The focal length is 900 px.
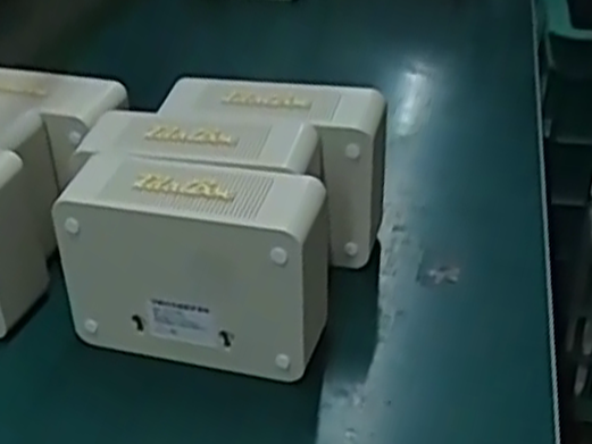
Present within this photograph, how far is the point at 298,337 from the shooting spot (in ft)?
1.556

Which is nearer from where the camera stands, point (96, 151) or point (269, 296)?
point (269, 296)

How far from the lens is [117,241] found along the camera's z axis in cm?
47.2

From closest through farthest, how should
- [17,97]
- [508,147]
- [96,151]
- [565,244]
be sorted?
[96,151]
[17,97]
[508,147]
[565,244]

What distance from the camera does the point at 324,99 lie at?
55.9cm

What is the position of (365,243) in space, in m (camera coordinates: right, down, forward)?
(0.043, 0.014, 0.571)

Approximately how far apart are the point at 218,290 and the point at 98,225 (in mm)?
72

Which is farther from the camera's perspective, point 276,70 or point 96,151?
point 276,70

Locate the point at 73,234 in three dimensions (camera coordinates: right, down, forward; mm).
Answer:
(-120, 7, 477)

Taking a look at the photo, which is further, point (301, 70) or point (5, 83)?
point (301, 70)

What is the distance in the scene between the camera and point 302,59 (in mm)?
1103

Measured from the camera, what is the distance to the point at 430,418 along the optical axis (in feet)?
1.543

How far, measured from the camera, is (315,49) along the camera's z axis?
1086 millimetres

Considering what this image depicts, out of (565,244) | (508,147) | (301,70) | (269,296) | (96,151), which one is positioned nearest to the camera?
(269,296)

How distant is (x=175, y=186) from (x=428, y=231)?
0.209 meters

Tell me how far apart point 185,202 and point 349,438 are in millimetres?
147

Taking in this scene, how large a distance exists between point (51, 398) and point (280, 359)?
0.429 ft

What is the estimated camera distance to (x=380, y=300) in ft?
1.835

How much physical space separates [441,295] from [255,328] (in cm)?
13.6

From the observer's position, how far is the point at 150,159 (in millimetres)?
496

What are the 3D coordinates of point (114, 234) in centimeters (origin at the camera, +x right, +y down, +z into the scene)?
(-9.6, 0.6, 47.1)

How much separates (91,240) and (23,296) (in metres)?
0.085

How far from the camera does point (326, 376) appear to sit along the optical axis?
49.7 cm
